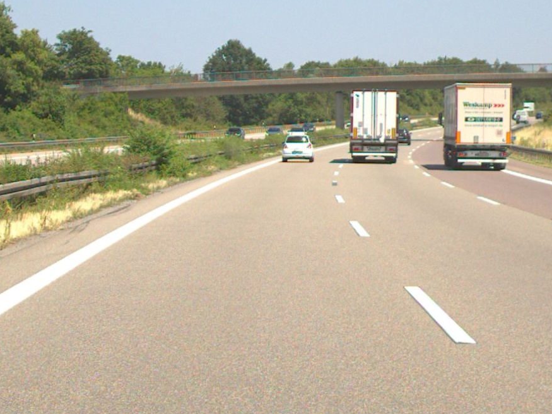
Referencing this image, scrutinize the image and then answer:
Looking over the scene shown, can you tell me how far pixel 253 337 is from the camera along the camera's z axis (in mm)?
16774

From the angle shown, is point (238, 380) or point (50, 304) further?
point (50, 304)

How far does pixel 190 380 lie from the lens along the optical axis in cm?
1370

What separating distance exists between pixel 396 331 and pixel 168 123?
60424mm

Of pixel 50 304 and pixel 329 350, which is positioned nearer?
pixel 329 350

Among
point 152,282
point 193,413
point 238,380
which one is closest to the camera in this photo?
point 193,413

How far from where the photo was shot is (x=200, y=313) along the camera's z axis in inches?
746

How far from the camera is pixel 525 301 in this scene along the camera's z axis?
68.5 feet

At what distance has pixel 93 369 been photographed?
1432cm

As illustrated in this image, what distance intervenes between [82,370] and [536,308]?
6.68m

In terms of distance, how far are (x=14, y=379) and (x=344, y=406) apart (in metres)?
2.46

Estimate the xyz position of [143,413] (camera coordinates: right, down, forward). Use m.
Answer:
(-0.74, 1.15, 12.11)

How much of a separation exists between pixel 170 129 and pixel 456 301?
187 feet

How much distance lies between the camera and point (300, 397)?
42.1 ft

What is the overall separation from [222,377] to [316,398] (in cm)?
131

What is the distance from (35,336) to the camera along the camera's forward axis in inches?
661

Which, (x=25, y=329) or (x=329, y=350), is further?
(x=25, y=329)

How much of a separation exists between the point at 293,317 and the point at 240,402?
19.2 feet

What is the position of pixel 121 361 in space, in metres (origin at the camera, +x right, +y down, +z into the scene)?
(-1.06, 1.05, 14.79)

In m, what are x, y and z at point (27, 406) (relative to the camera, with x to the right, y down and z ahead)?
(-1.42, 1.13, 12.40)

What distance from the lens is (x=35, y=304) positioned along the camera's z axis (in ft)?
65.4

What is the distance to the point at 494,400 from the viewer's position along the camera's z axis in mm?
12849

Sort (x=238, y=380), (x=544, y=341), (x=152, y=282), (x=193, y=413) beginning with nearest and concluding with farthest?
(x=193, y=413)
(x=238, y=380)
(x=544, y=341)
(x=152, y=282)
